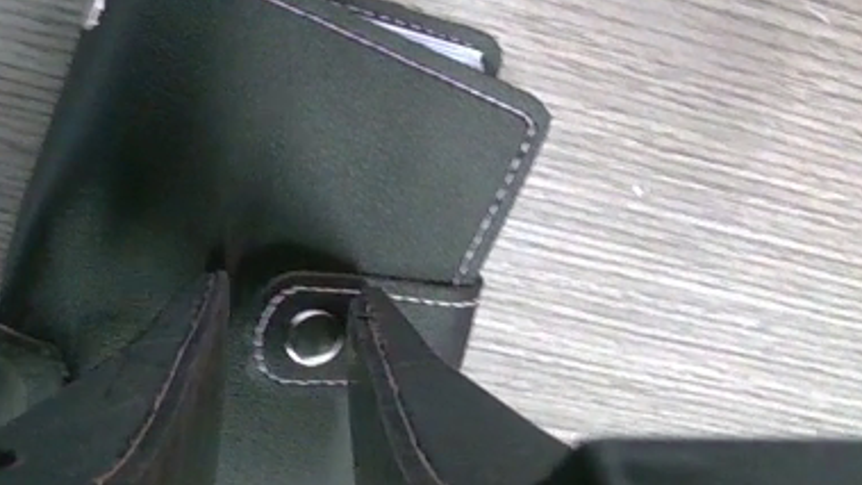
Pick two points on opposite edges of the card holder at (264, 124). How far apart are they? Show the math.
Actual span: about 8.1 cm
Opposite edges: (23, 202), (461, 347)
Span in pixels = sqrt((461 - 23)^2 + (347 - 202)^2) = 461 px
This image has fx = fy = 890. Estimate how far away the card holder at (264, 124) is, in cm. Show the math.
Depth = focal length * actual span / span in pixels = 890 * 8.1 / 461 = 15.6 cm
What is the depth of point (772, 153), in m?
0.180
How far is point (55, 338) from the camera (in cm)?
15.2
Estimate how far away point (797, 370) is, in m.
0.193
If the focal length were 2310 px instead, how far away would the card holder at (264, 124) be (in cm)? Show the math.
Depth = focal length * actual span / span in pixels = 2310 * 8.1 / 461 = 40.6 cm
